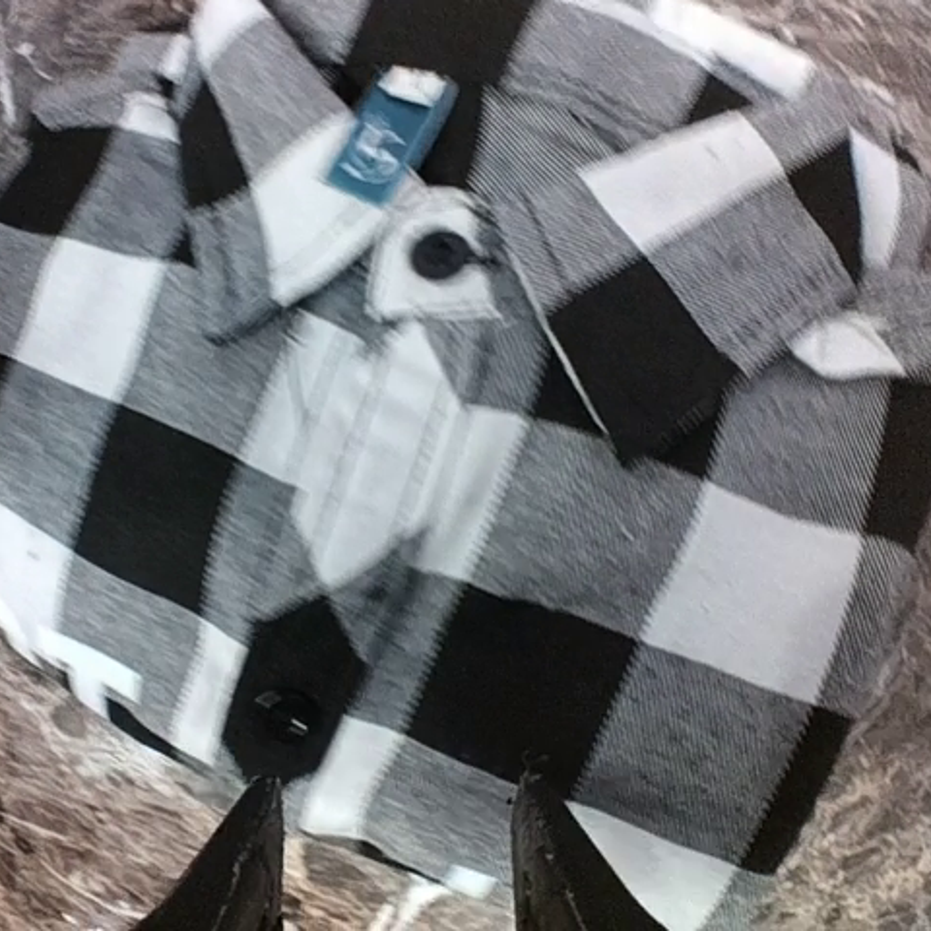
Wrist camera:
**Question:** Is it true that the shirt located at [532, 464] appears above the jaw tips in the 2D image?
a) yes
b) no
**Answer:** a

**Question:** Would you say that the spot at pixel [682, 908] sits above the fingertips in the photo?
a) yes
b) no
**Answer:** b

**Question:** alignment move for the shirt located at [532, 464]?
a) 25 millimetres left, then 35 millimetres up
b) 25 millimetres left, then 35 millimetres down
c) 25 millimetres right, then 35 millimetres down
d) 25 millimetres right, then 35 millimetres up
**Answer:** d

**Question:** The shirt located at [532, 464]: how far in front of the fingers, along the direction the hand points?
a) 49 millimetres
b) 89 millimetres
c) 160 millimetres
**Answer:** a

